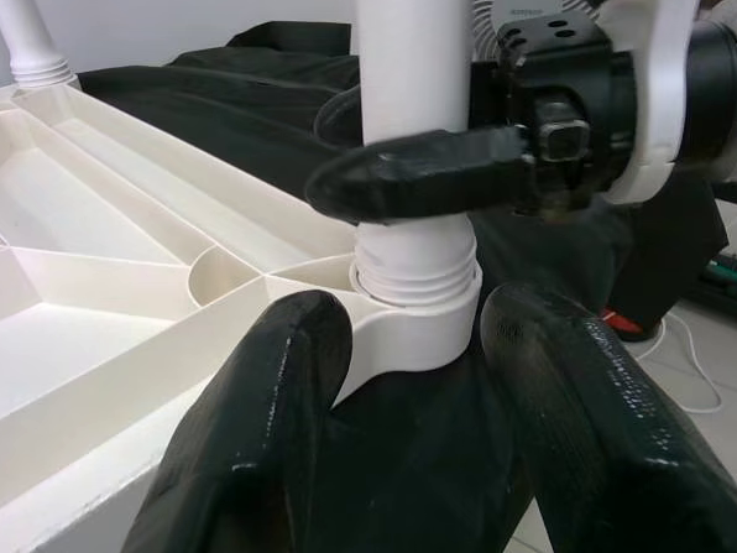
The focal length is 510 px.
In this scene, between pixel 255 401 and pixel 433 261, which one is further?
pixel 433 261

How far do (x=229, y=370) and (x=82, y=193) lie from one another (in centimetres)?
32.0

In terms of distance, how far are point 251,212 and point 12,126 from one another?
25.8 cm

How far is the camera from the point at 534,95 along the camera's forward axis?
0.487 ft

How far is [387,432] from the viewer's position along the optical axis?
19.6 centimetres

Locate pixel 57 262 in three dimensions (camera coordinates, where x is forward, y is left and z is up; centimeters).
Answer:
(23.7, 14.7, 0.7)

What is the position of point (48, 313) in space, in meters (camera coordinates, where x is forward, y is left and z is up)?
(0.244, 0.156, -0.018)

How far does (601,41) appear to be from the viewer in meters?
0.14

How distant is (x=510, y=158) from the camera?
0.485 feet

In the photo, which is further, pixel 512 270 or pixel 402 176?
pixel 512 270

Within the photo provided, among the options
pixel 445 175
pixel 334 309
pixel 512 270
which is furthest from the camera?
pixel 512 270

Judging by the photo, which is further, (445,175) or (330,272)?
(330,272)

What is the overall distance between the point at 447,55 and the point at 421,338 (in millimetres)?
108

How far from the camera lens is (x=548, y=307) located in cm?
8.0

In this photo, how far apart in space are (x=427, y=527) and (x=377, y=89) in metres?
0.15

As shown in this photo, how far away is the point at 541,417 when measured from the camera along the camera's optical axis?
0.238 feet

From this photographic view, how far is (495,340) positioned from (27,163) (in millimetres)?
412

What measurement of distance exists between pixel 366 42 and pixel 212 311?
10.6cm

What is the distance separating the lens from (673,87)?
139 millimetres

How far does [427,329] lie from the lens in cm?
20.7

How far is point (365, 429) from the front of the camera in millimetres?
197

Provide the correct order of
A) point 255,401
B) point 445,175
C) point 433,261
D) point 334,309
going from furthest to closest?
point 433,261, point 445,175, point 334,309, point 255,401

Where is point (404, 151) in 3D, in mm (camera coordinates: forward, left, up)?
(150, -11, 37)
